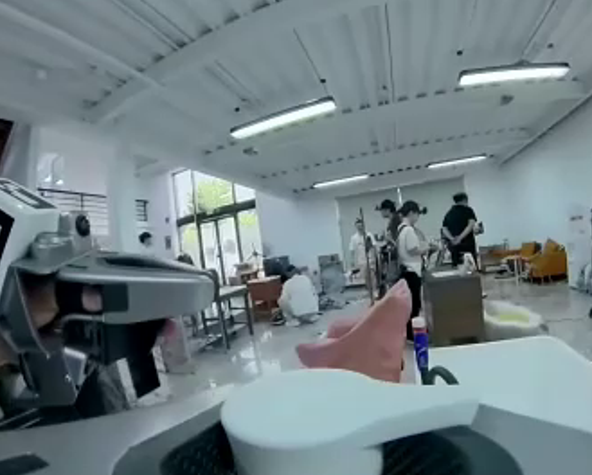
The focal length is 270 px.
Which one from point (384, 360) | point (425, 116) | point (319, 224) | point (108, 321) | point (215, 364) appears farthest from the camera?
point (319, 224)

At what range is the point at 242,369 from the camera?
273.9 centimetres

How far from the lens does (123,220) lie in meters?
2.574

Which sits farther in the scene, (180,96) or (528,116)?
(528,116)

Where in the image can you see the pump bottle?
(330,459)

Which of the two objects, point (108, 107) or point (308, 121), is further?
point (308, 121)

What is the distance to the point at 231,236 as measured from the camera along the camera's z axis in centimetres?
604.2

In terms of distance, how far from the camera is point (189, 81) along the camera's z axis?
233.3 cm

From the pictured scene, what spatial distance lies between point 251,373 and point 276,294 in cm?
235.1

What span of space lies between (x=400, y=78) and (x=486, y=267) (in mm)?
4789

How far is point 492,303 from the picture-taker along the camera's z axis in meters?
2.650

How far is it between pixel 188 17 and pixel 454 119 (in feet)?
12.467

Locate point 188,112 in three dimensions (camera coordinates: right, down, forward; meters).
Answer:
(-1.236, -1.414, 2.862)

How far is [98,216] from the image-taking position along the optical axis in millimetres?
6940

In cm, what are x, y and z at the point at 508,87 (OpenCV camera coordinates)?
(263.5, -195.3, 259.5)

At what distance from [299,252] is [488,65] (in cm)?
467.8

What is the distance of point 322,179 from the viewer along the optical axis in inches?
206.90

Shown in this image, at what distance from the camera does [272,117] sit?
2.681 meters
